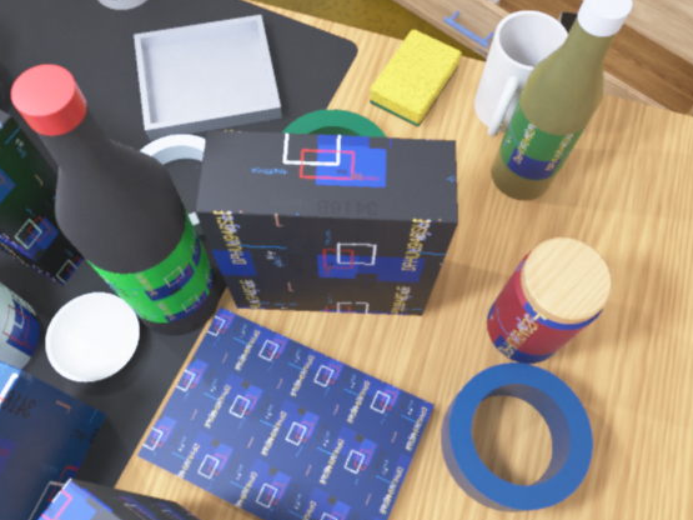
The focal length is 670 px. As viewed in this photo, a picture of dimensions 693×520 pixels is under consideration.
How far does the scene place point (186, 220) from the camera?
46.9 cm

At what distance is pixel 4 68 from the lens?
0.696m

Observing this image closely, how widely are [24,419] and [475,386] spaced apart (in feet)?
1.058

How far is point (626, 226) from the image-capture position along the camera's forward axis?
63.6cm

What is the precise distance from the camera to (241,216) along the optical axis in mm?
424

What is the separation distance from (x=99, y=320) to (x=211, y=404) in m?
0.129

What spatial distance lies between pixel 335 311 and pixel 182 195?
7.38 inches

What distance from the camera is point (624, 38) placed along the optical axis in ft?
4.399

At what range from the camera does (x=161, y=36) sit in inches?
27.34

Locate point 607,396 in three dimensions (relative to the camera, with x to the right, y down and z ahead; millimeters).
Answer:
(223, 117, 575)

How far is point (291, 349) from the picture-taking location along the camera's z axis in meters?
0.574

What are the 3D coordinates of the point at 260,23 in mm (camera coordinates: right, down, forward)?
(-90, -248, 699)

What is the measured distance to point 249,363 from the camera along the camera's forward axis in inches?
22.40

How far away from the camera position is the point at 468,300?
0.606 m

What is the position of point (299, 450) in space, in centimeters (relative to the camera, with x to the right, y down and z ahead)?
(-3.8, 15.3, 54.3)
